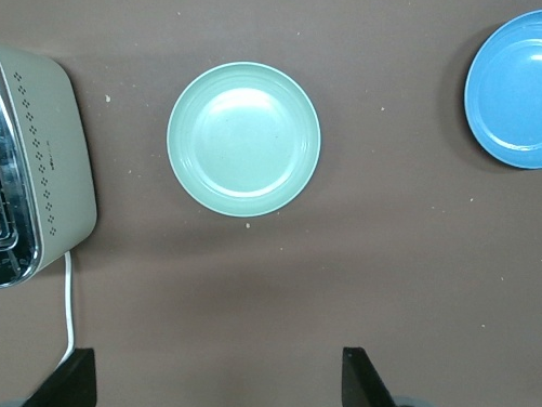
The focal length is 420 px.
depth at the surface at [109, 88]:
541 millimeters.
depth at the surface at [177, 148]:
545 millimeters.
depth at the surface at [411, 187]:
587 millimeters.
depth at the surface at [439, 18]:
545 millimeters.
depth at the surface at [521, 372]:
648 millimeters.
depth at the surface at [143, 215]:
576 millimeters.
